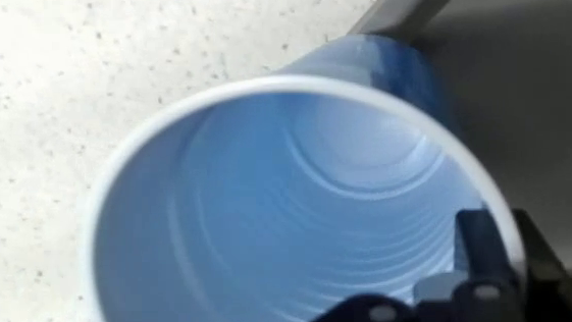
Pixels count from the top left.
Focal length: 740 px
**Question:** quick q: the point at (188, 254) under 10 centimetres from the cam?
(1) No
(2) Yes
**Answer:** 1

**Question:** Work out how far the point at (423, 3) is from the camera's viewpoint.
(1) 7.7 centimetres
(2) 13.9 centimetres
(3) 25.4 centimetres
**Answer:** 3

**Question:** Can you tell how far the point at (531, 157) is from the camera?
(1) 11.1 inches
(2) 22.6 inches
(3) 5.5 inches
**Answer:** 1

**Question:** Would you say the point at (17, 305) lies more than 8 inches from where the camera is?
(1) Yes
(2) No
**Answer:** 1

